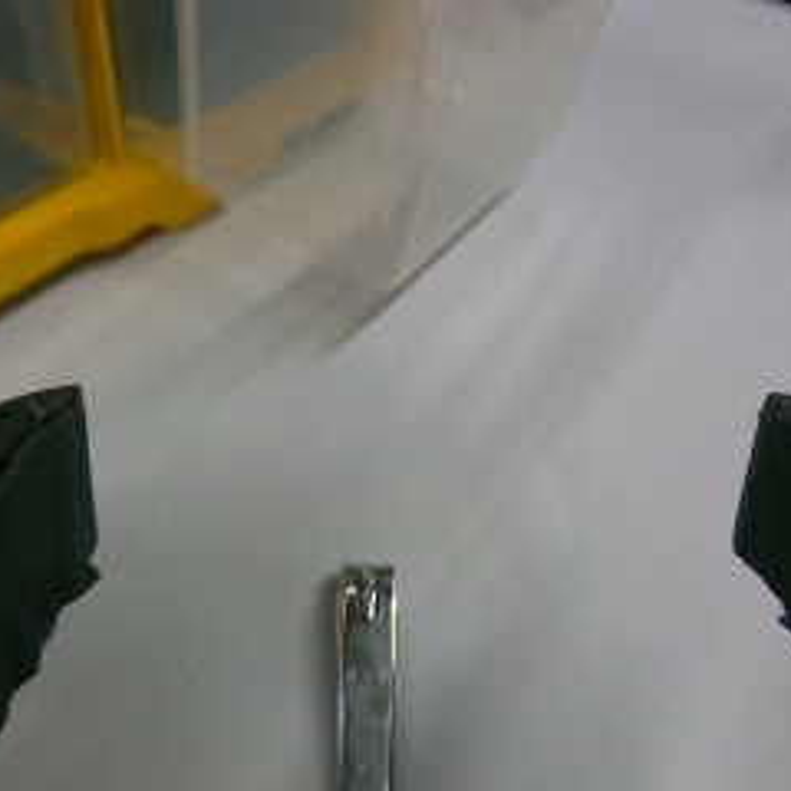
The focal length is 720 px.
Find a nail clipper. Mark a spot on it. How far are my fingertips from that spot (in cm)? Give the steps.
Where the fingertips would meet: at (410, 443), depth ≈ 11.4 cm
Nail clipper: at (364, 677), depth ≈ 13.5 cm
Forward = object depth - fingertip depth = 13.5 - 11.4 = 2.1 cm
Right of the fingertips ≈ -0.7 cm
Down from the fingertips ≈ 4.6 cm
Straight-line distance = √(forward² + right² + down²) = √(2.1² + (-0.7)² + 4.6²) = 5.1 cm
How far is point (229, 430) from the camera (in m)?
0.181
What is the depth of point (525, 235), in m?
0.250
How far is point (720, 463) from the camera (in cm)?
19.0
